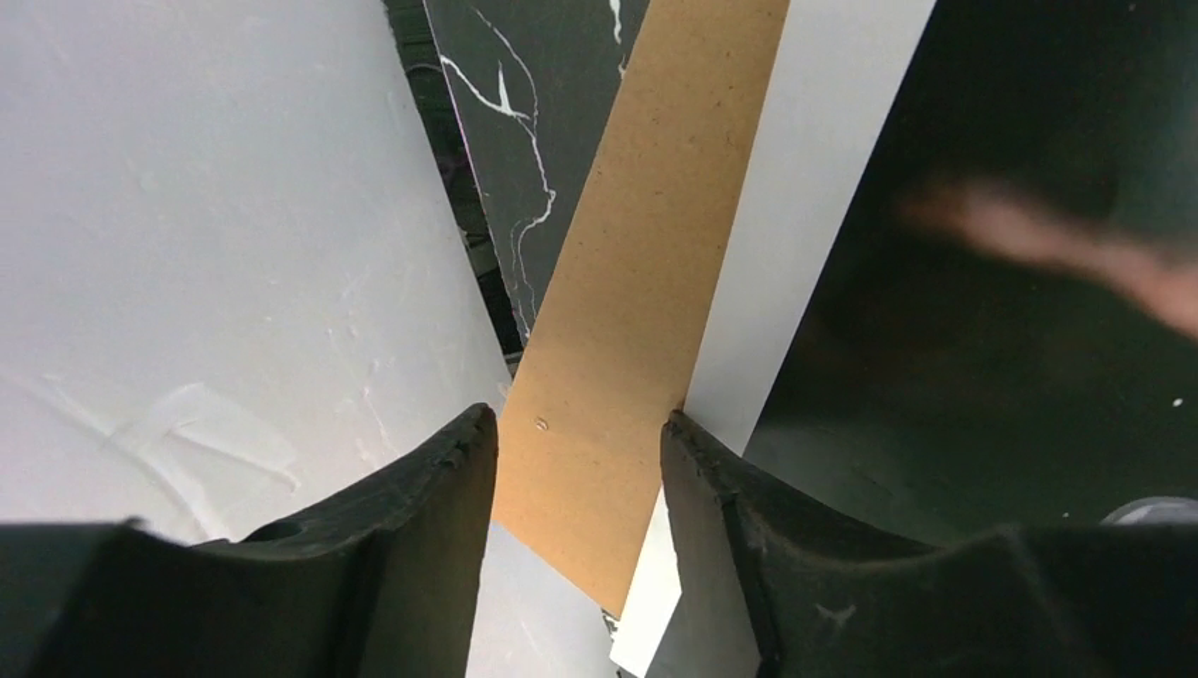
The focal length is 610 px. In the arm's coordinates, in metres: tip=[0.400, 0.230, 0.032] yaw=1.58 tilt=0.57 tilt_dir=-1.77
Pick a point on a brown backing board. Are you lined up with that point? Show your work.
Brown backing board: pixel (596, 394)
Going straight down, the gripper lands at: (607, 381)
Gap right in the image ≈ -0.003 m
Gap up in the image ≈ -0.007 m
Image right, in the arm's axes = (cos(yaw), sin(yaw)) = (cos(1.58), sin(1.58)) = (-0.009, 1.000)
Image up, in the arm's axes = (-sin(yaw), cos(yaw)) = (-1.000, -0.009)
Move = gap right × image right + gap up × image up = -0.003 × (-0.009, 1.000) + (-0.007) × (-1.000, -0.009) = (0.007, -0.003) m
Target = tip + move = (0.400, 0.230) + (0.007, -0.003) = (0.407, 0.227) m
Length of the move = √(0.007² + (-0.003)²) = 0.008 m
Lined up (within 0.02 m)? 0.008 < 0.02, so yes
